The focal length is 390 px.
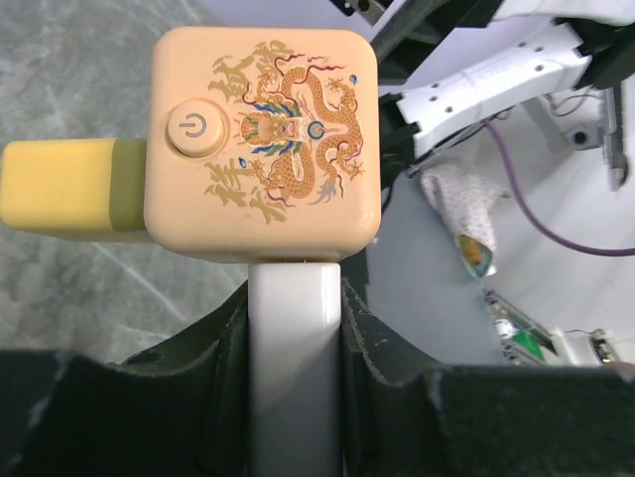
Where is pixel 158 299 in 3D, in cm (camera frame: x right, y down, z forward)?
(-12.0, 4.4, 29.3)

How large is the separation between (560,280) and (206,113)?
141.2cm

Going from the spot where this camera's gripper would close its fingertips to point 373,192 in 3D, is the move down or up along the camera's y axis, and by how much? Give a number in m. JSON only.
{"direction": "up", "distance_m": 0.029}

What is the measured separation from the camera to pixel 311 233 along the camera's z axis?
89 millimetres

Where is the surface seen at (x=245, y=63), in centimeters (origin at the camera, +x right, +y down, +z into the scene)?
(-1.7, -4.2, 9.1)

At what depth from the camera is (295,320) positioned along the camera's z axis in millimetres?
102

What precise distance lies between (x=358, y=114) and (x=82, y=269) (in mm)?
248

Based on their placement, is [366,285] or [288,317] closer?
[288,317]

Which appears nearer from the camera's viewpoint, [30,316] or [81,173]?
[81,173]

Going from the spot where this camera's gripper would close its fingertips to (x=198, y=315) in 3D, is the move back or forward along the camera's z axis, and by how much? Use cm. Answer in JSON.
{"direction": "forward", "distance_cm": 16.2}

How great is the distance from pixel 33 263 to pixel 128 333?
0.074 m

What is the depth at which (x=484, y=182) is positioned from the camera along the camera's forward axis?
0.814 meters

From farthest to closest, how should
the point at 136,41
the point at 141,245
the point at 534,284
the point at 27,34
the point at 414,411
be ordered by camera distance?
the point at 534,284
the point at 136,41
the point at 27,34
the point at 141,245
the point at 414,411

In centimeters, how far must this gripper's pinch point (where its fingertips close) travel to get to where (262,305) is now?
4.7

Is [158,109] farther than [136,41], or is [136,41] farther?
[136,41]

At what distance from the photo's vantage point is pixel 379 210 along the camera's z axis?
9.3cm

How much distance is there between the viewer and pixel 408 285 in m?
0.588

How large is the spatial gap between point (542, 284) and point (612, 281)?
22.4 cm

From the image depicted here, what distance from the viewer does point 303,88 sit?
9.1 cm

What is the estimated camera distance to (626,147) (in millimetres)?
605

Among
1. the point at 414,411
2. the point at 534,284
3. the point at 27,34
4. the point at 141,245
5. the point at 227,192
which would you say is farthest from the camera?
the point at 534,284

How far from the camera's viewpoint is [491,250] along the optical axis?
0.762 m

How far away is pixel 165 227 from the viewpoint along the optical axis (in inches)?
3.47

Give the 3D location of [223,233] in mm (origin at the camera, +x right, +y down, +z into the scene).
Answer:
(-21, -2, 88)

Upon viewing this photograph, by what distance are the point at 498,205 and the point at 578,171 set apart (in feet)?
0.850

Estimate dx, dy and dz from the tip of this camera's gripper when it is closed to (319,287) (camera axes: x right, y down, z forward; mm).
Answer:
(7, -5, -46)

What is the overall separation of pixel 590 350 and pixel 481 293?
31.2 cm
